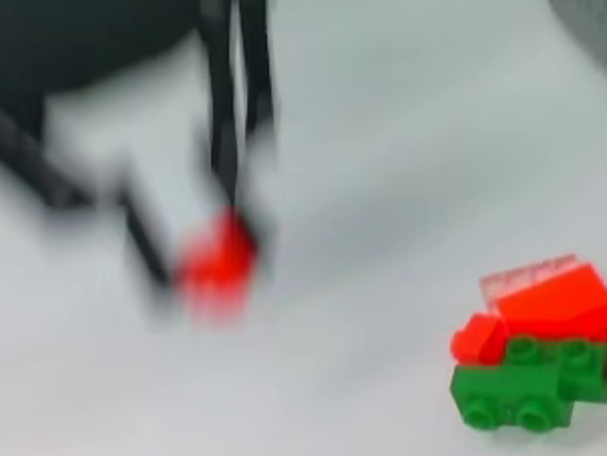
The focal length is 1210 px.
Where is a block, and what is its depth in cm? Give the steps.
Position in the image: (479, 344)
Opposite edges: (453, 339), (505, 339)
Size in pixels = 505 - 453 = 52 px
Physical size: about 1.6 cm
Depth = focal length * physical size / size in pixels = 1210 * 1.6 / 52 = 37.2 cm
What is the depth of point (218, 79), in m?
0.376
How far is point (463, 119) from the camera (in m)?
0.494
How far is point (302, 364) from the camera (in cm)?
41.0
